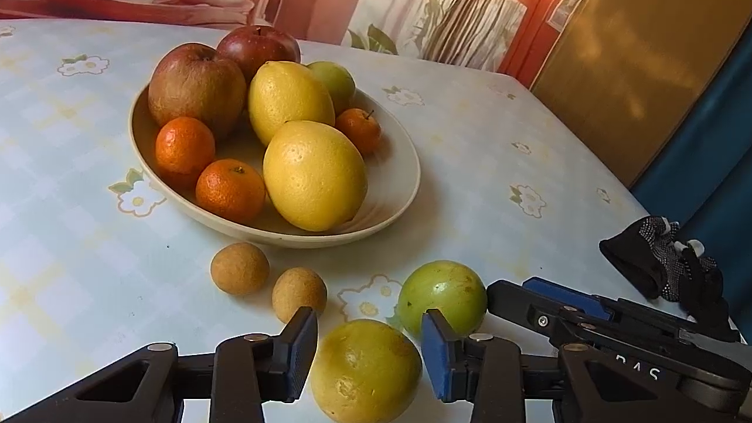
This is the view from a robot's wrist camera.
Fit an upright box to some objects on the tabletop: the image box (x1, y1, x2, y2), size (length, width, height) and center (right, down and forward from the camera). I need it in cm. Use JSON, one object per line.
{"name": "small brown round fruit", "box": [210, 242, 270, 296], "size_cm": [2.6, 2.0, 2.3], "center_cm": [-6.6, 3.1, 20.2]}

